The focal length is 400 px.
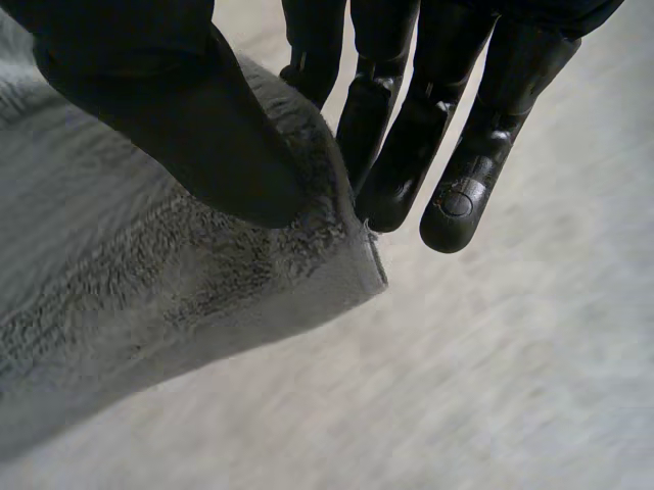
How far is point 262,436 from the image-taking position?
0.534 m

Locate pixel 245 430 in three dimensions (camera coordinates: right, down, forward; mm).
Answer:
(-103, 250, 530)

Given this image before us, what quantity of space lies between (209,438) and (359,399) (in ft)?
0.679

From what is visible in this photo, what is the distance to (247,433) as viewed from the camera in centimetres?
53.0

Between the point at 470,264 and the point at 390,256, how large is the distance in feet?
0.443

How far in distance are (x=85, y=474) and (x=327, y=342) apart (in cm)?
33.6

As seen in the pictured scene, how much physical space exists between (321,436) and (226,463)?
129 mm

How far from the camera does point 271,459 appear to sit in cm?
53.2

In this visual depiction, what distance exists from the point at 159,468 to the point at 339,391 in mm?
248

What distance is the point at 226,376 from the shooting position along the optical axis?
1.753 feet

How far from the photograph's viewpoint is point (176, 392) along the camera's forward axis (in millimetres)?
517

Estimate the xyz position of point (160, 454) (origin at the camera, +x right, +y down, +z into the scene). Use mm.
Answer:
(-204, 269, 502)

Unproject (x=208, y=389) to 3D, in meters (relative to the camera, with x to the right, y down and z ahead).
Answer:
(-0.150, 0.194, 0.527)

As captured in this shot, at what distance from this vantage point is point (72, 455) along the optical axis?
47.9 centimetres

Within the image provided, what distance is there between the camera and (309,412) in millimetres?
552

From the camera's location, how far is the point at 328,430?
0.555 m

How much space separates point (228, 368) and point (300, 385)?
10.2cm

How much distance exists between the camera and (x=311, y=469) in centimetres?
54.2
